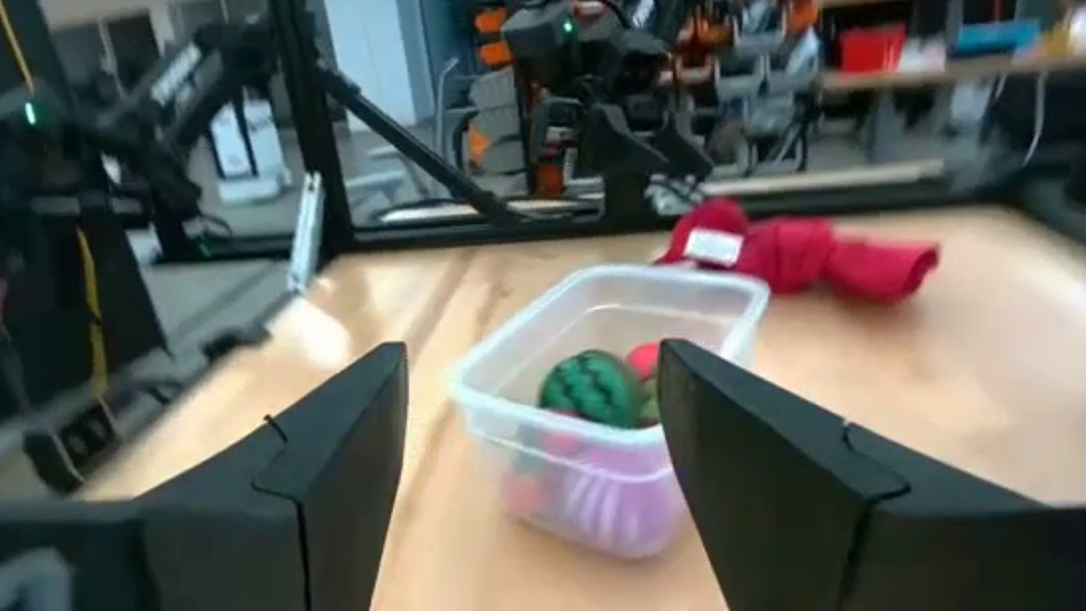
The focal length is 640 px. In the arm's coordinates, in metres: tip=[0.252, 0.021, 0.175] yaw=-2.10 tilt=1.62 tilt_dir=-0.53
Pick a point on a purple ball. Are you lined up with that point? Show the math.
Purple ball: pixel (622, 512)
Spot straight below the gripper: below the image
Offset right in the image: about 0.038 m
Offset up in the image: about 0.135 m
Image right, in the arm's axes = (cos(yaw), sin(yaw)) = (cos(-2.10), sin(-2.10)) = (-0.505, -0.863)
Image up, in the arm's axes = (-sin(yaw), cos(yaw)) = (0.863, -0.505)
Move = offset right * image right + offset up * image up = 0.038 * (-0.505, -0.863) + 0.135 * (0.863, -0.505) = (0.097, -0.101) m
Target = tip + move = (0.252, 0.021) + (0.097, -0.101) = (0.349, -0.080) m
Length of the move = sqrt(0.097^2 + (-0.101)^2) = 0.140 m
Lined up (within 0.02 m)? 0.140 >= 0.02, so no
